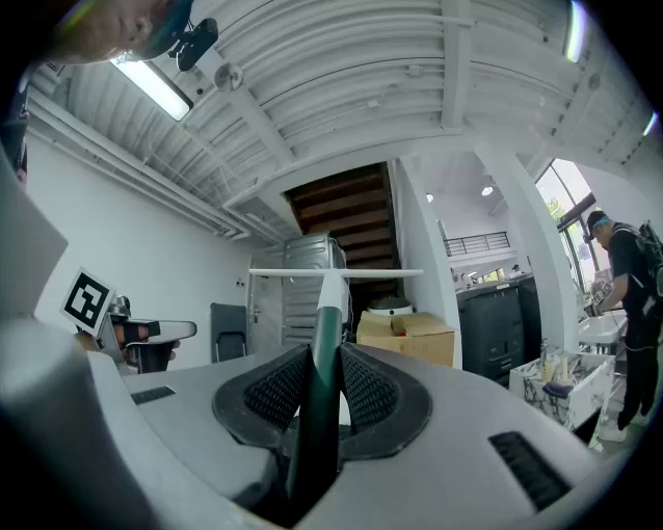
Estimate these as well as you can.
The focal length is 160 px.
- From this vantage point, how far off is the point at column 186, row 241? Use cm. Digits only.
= 168.3
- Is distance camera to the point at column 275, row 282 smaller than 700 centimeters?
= Yes
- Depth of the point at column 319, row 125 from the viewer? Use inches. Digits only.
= 47.9
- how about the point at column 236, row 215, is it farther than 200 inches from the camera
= No
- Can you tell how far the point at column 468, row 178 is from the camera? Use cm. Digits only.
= 333.7
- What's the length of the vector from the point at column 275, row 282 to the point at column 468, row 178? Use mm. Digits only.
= 5873
